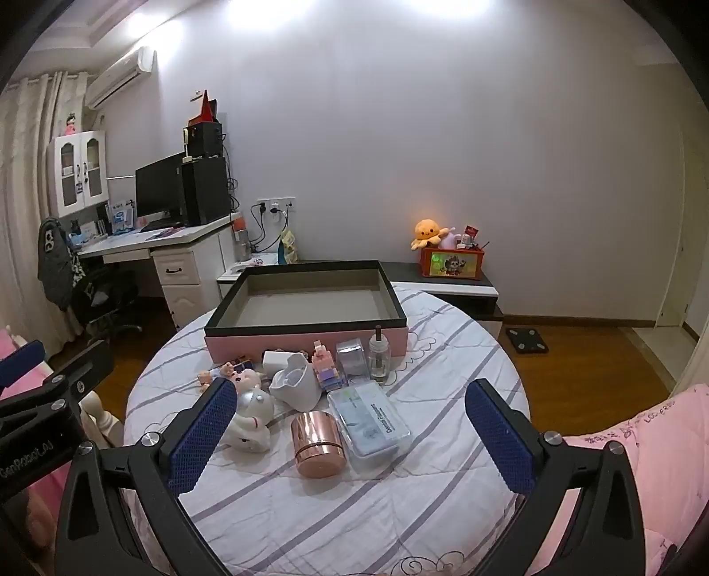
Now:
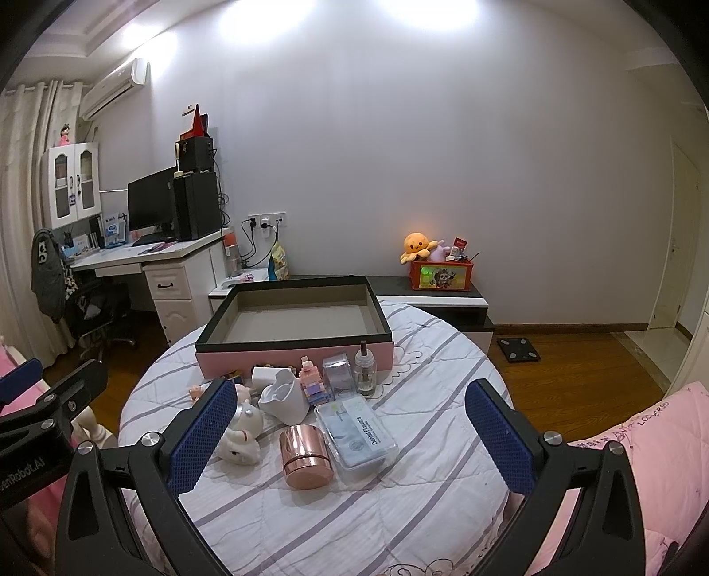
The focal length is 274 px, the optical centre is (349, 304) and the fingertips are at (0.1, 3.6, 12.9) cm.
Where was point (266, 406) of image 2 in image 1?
[277, 392]
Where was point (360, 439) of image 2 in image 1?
[373, 426]
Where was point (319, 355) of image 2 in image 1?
[332, 340]
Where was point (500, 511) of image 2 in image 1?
[512, 503]
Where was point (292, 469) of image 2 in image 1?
[304, 458]
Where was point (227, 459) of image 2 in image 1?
[236, 446]
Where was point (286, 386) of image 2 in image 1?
[298, 371]
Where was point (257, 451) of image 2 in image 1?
[267, 438]
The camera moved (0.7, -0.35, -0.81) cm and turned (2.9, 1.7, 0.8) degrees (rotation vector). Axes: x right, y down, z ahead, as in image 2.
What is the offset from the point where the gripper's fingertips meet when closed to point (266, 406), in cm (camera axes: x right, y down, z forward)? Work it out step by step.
Match in image 1: (277, 392)
Lens distortion: small
Without the rotation = (277, 392) rotated by (-2.9, -1.7, -0.8) degrees = (268, 409)
Parallax in y = 409 - 406 = 3 px, too small to triangulate
Depth by eye ≈ 27.6 cm
Right of the camera ≈ -9.1 cm
Down from the camera ≈ 11.2 cm
From the fingertips = (right, down, depth) - fingertips = (-9.1, 11.2, 27.6) - (0.1, 3.6, 12.9) = (-9.2, 7.6, 14.7) cm
If I closed now, would that point be between the fingertips? no
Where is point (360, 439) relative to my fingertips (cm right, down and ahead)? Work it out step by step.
Match in image 1: (373, 426)
Lens distortion: small
Without the rotation = (373, 426) rotated by (-2.9, -1.7, -0.8) degrees = (367, 442)
Parallax in x = 367 - 360 = 7 px, too small to triangulate
Depth by eye ≈ 24.2 cm
Right of the camera ≈ 1.1 cm
Down from the camera ≈ 13.1 cm
From the fingertips = (right, down, depth) - fingertips = (1.1, 13.1, 24.2) - (0.1, 3.6, 12.9) = (1.0, 9.5, 11.3) cm
If I closed now, would that point be between the fingertips? no
